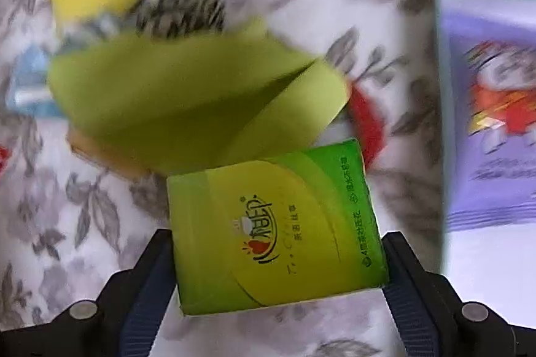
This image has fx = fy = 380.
To decrease the gap between the blue face mask and the green tissue pack seen at (274, 232) by moving only the blue face mask, do I sweep it right or left in the image?
right
After the green tissue pack seen at (274, 232) and the blue face mask trade places, the blue face mask ends up on which side of where it started in the image, right or left?
right
